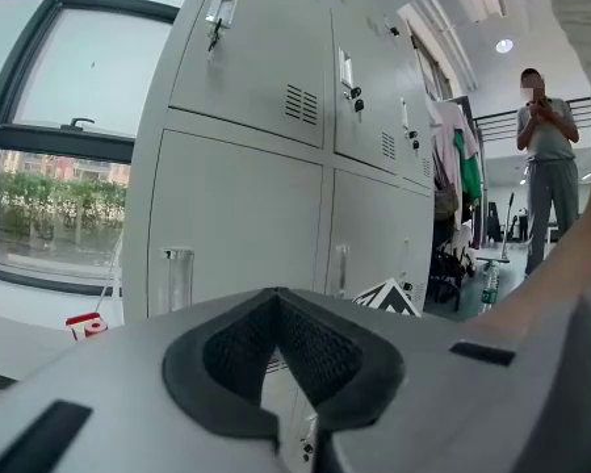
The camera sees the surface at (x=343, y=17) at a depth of 33.5cm.
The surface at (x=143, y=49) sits 51.7cm from the camera.
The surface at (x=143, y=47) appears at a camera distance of 51.3cm.
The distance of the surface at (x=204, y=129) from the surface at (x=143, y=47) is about 101.2cm.
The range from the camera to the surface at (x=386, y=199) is 48.3cm.
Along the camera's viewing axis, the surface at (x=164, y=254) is 21.6cm out.
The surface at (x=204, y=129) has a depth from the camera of 21.5cm.
